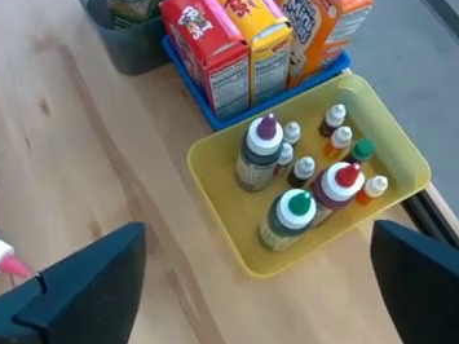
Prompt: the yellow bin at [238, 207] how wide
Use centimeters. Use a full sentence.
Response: The estimated width of the yellow bin at [238, 207] is 18.8 centimeters.

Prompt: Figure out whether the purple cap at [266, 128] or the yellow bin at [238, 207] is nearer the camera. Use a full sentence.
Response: Weighing the yellow bin at [238, 207] against the purple cap at [266, 128] for camera distance, the nearer is the purple cap.

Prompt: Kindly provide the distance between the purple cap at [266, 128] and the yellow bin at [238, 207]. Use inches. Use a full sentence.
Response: The real-world distance between the purple cap at [266, 128] and the yellow bin at [238, 207] is approximately 4.4 inches.

